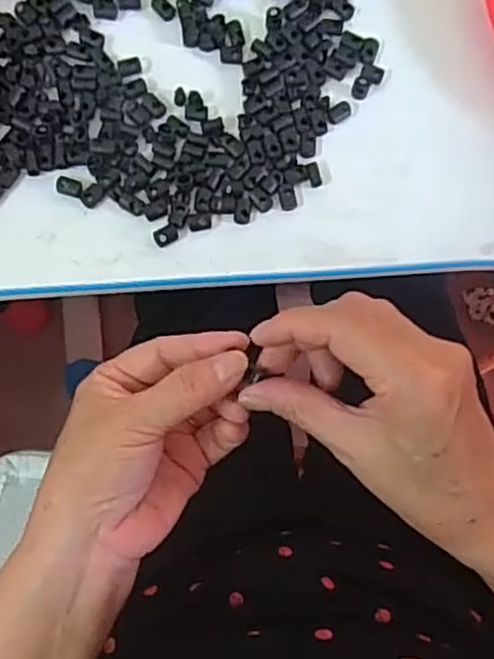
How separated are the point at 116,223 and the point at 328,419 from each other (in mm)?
222

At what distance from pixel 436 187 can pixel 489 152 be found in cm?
4.2

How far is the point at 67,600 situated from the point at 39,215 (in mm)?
248

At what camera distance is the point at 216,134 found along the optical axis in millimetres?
450

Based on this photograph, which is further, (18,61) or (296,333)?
(18,61)

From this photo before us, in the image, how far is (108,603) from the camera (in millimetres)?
303

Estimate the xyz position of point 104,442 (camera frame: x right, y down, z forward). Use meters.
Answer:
(-0.062, 0.051, 0.290)

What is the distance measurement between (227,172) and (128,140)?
0.216 feet

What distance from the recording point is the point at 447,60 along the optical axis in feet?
1.50

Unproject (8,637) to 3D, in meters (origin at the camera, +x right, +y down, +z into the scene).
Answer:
(-0.106, 0.137, 0.287)

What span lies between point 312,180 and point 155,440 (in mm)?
225

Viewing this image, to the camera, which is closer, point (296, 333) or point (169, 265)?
point (296, 333)

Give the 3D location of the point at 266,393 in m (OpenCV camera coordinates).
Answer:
(0.009, 0.030, 0.292)

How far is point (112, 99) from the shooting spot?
0.45 metres

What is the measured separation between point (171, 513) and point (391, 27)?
0.35m

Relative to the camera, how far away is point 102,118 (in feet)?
1.47

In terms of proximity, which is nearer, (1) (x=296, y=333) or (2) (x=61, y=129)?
(1) (x=296, y=333)

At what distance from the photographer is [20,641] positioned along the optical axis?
0.945ft

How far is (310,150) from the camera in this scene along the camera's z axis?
45.1cm

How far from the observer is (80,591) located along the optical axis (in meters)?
0.29

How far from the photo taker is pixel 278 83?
1.502 ft
